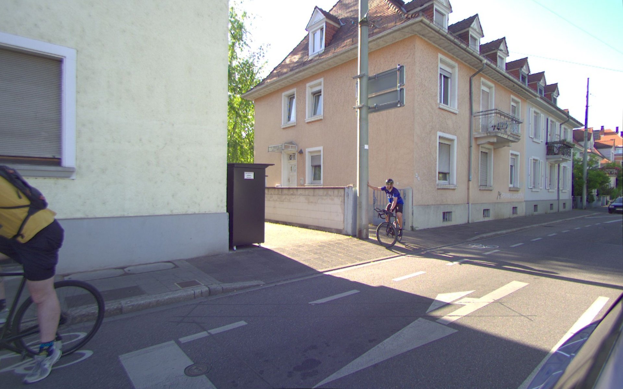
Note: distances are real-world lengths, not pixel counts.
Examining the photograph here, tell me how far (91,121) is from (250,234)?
150 inches

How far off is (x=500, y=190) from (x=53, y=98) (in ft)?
63.1

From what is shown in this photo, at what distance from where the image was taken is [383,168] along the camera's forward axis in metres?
13.2

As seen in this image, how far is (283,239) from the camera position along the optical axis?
8942mm

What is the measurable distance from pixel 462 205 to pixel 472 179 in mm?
1472

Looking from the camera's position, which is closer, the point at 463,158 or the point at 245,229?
the point at 245,229

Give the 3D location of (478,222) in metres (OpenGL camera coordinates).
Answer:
(7.79, -1.40, -14.65)

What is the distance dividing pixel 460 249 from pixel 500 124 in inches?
354

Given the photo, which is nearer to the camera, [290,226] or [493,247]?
[493,247]

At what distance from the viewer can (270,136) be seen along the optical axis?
19.6 metres

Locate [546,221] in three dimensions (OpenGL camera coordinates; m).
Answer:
(11.90, -1.48, -16.05)

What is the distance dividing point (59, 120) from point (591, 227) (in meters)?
19.3

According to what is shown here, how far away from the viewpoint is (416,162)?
1222 cm

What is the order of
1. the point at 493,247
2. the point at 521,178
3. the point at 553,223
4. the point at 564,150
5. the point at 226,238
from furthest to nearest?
1. the point at 564,150
2. the point at 521,178
3. the point at 553,223
4. the point at 493,247
5. the point at 226,238

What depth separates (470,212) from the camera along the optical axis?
1500 cm

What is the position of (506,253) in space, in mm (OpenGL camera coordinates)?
(5026, -1513, -8143)

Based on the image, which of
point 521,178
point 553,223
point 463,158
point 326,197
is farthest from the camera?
point 521,178

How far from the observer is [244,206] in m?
7.48

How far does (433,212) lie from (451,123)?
3.89 metres

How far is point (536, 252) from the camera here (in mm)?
8311

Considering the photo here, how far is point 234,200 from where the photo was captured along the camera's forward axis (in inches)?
289

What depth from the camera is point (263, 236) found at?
9438mm

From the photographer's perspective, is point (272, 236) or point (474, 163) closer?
point (272, 236)
